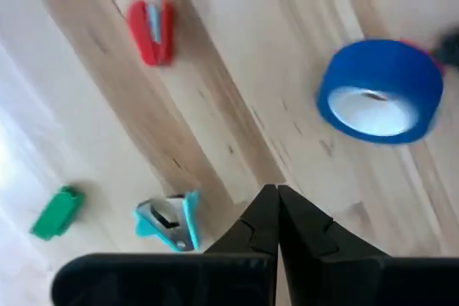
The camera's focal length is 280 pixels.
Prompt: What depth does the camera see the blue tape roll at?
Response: 14.6 cm

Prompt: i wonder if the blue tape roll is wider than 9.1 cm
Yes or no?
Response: no

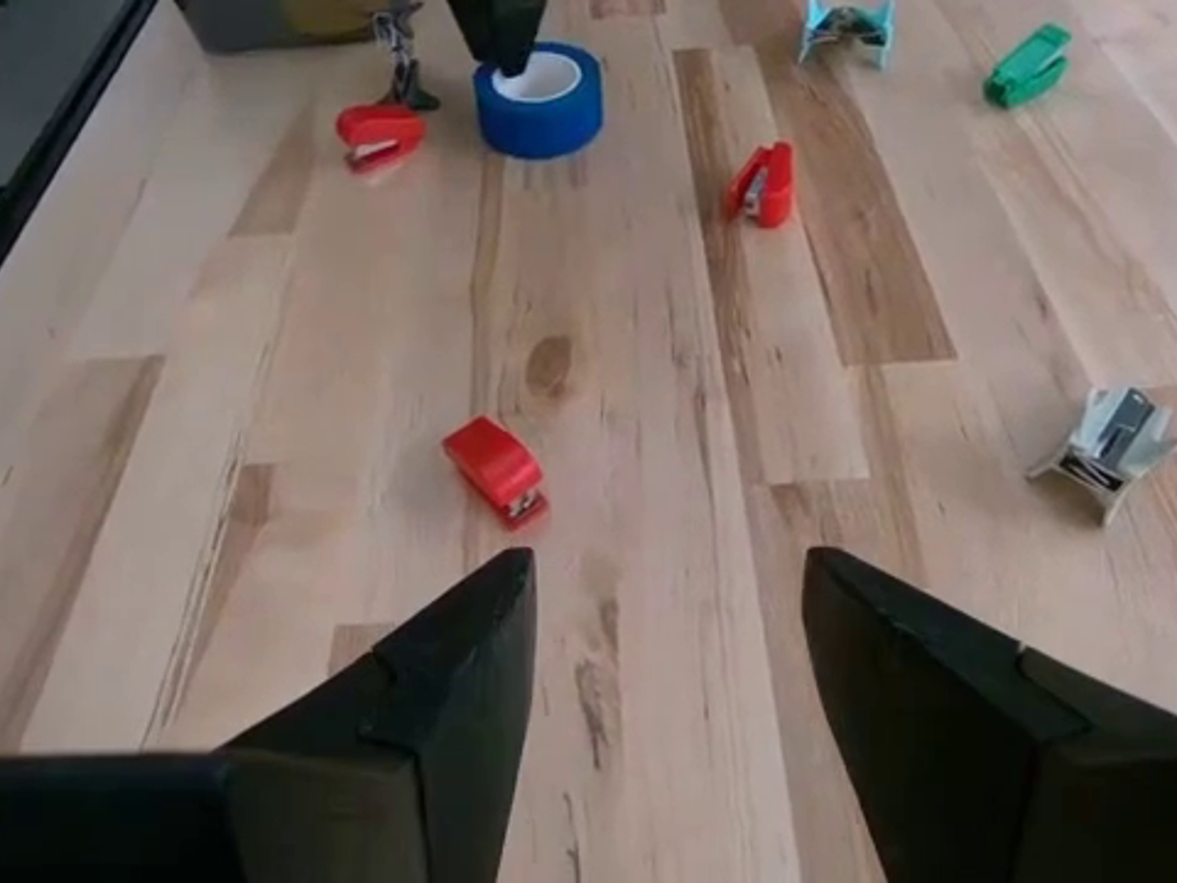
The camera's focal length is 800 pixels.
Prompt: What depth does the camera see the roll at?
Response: 36.7 cm

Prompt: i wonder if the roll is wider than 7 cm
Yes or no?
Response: no

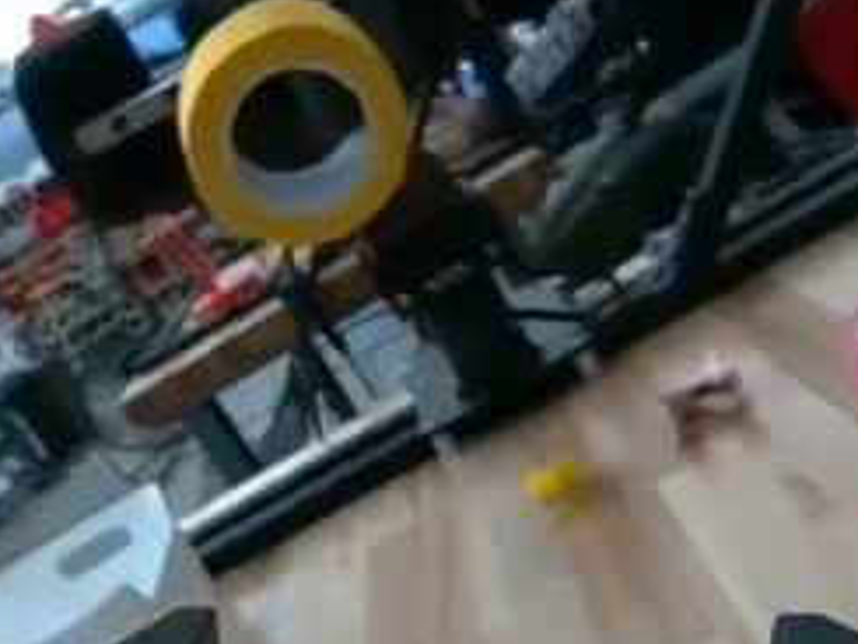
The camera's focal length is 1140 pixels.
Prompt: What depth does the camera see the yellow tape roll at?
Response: 29.0 cm

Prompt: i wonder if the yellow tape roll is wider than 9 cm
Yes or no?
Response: no

